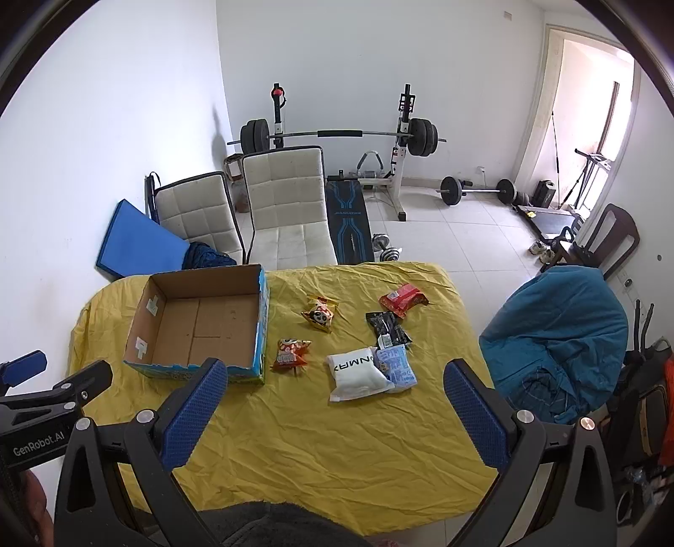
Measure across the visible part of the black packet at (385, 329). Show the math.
Real span ≈ 6.6 cm
Edge pixels: (374, 334), (400, 323)
Span in the image = sqrt((400 - 374)^2 + (334 - 323)^2) = 28 px
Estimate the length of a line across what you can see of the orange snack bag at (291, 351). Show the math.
Real span ≈ 6.5 cm
Edge pixels: (290, 368), (293, 338)
Span in the image = sqrt((293 - 290)^2 + (368 - 338)^2) = 30 px
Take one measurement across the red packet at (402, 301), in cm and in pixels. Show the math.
Real span ≈ 10.1 cm
Edge pixels: (387, 310), (421, 291)
Span in the image = sqrt((421 - 387)^2 + (310 - 291)^2) = 39 px
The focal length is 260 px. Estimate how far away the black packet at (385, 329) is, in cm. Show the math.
Distance from the camera = focal length * real span / span in the image = 260 * 6.6 / 28 = 61.3 cm
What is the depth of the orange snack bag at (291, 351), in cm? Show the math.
Distance from the camera = focal length * real span / span in the image = 260 * 6.5 / 30 = 56.3 cm
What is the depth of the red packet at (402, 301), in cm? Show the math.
Distance from the camera = focal length * real span / span in the image = 260 * 10.1 / 39 = 67.3 cm
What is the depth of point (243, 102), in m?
1.719
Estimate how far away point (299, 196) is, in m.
1.261
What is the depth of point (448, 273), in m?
1.729
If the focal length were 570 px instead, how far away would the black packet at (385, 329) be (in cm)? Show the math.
Distance from the camera = focal length * real span / span in the image = 570 * 6.6 / 28 = 134.4 cm
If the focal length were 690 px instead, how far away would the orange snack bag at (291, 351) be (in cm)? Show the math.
Distance from the camera = focal length * real span / span in the image = 690 * 6.5 / 30 = 149.5 cm
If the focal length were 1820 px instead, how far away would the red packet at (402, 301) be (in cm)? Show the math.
Distance from the camera = focal length * real span / span in the image = 1820 * 10.1 / 39 = 471.3 cm
